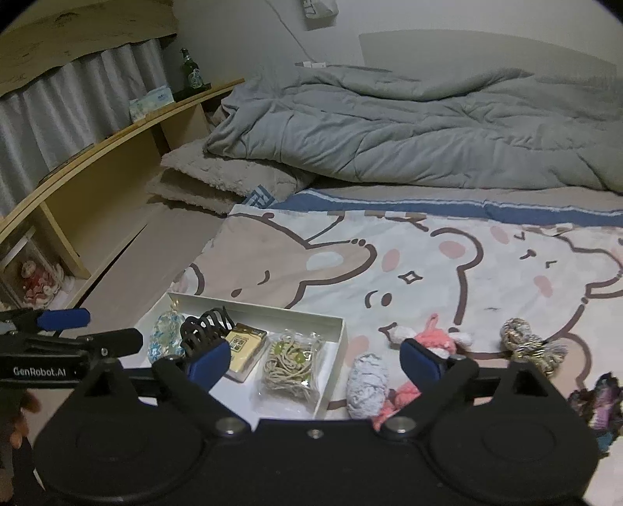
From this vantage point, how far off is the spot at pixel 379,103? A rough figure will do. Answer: Roughly 75 cm
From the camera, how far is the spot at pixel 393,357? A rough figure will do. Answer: Roughly 34 cm
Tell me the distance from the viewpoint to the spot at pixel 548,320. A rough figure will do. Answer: Roughly 30 cm
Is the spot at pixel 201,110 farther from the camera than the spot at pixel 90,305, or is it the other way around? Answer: The spot at pixel 201,110
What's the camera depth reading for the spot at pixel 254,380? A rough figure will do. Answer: Roughly 34 cm
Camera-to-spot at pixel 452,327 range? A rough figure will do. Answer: Roughly 34 cm
